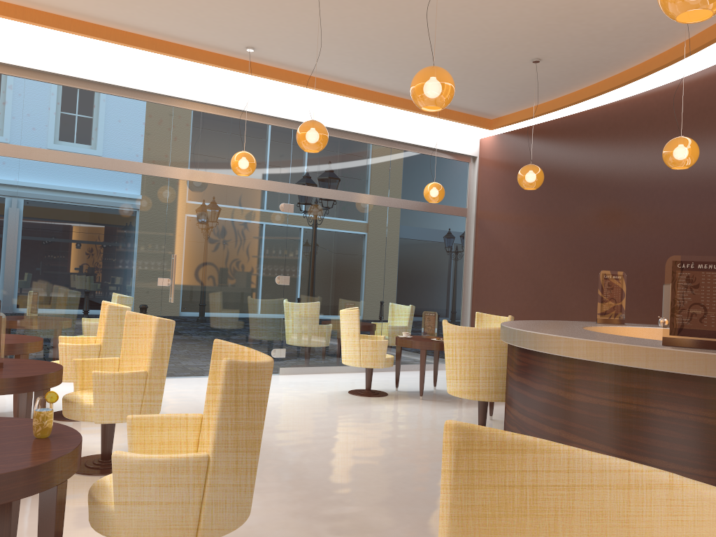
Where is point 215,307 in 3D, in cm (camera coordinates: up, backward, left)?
(-50, -805, 185)

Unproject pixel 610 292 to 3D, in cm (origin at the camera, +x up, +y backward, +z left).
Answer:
(-19, -485, -198)

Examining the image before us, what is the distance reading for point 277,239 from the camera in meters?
8.49

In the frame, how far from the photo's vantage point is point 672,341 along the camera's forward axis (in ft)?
9.25

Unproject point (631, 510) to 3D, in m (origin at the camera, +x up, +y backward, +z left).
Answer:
(-0.46, -1.19, -0.52)

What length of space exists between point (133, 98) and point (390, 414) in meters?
4.83

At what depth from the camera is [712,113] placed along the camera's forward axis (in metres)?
6.49

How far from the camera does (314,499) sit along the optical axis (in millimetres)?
3723

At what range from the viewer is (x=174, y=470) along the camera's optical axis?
215cm

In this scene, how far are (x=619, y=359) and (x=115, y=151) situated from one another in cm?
640

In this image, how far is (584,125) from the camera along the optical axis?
833cm

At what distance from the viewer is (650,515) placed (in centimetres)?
116

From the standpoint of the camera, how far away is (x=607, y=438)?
2.90m

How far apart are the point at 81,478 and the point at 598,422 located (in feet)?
10.1

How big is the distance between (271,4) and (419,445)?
439 cm

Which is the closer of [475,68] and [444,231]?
[475,68]

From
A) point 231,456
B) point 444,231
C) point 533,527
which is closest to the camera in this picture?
point 533,527

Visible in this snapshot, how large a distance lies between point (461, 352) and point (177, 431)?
3.18m

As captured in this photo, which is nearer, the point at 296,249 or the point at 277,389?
the point at 277,389

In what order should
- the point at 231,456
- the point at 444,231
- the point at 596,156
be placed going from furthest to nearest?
the point at 444,231 > the point at 596,156 > the point at 231,456

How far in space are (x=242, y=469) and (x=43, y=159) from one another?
235 inches

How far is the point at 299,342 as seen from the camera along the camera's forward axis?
867cm

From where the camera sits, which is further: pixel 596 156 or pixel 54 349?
pixel 596 156
